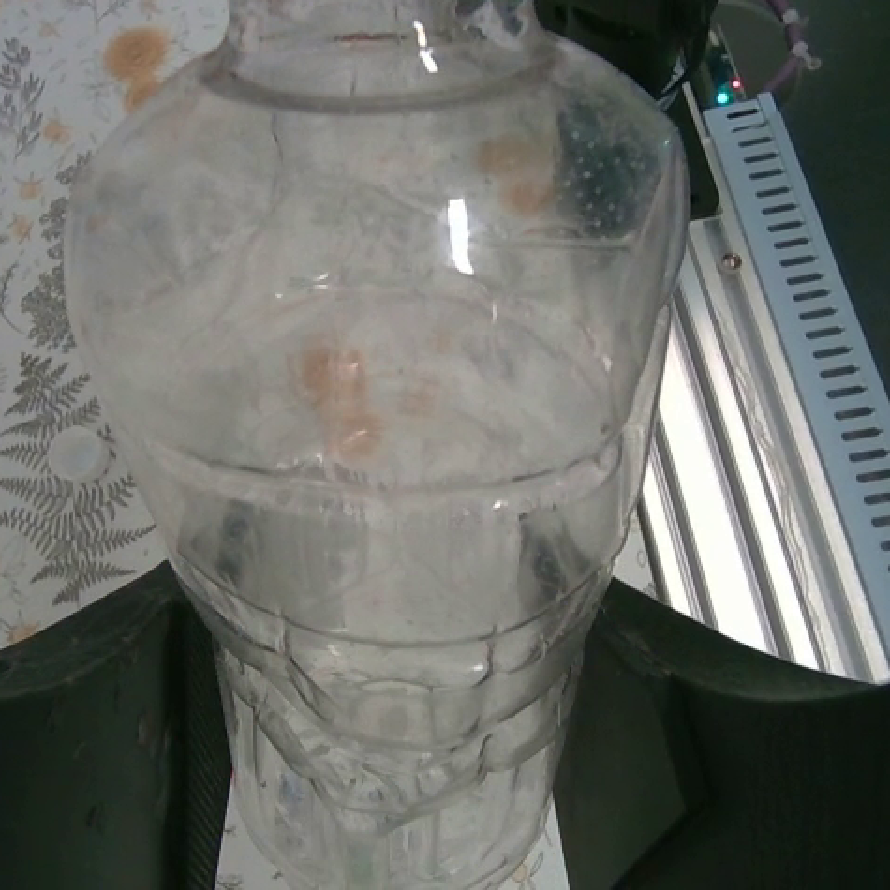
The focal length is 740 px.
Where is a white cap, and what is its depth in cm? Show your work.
Position in the image: (77, 454)
Opposite edges: (70, 480), (86, 430)
Span in the image = sqrt((86 - 70)^2 + (480 - 430)^2) = 52 px
Physical span ≈ 3.0 cm
Distance from the camera = focal length * physical span / span in the image = 740 * 3.0 / 52 = 42.7 cm
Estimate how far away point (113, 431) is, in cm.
42.4
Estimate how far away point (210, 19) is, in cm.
50.4
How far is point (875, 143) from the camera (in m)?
0.403
